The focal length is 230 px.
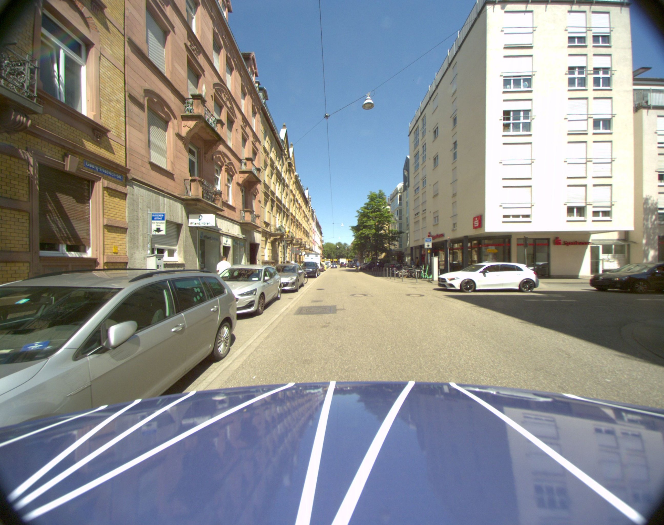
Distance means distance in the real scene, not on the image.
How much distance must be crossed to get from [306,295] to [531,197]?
49.8ft

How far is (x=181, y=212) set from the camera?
9.91 meters

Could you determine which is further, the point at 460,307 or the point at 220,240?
the point at 220,240

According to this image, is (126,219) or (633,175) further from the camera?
(633,175)

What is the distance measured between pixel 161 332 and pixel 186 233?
9250 mm

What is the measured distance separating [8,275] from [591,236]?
2811 centimetres

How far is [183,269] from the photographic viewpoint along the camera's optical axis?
394 inches

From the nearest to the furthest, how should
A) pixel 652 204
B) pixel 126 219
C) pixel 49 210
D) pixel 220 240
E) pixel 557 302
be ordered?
pixel 49 210, pixel 126 219, pixel 557 302, pixel 220 240, pixel 652 204

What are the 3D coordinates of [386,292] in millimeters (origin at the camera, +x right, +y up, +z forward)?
(2721, -1399, 12024)

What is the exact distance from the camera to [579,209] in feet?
50.2

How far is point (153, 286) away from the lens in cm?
277

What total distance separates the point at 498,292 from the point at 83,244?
14.8 m

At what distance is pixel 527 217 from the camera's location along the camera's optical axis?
1458 cm

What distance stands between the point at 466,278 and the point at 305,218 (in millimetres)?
43898

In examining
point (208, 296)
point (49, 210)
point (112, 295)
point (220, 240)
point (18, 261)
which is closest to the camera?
point (112, 295)

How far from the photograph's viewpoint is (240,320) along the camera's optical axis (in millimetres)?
5833

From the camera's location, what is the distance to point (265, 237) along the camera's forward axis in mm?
21986

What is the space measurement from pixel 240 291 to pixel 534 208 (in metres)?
17.6

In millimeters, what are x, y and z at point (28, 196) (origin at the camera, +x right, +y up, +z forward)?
(-6716, 1516, 5137)

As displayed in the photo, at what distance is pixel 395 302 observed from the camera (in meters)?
9.14

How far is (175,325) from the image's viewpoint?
9.18 ft

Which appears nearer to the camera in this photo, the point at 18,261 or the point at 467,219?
the point at 18,261

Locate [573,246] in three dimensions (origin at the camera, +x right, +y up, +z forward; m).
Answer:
(17.34, 1.34, 16.83)
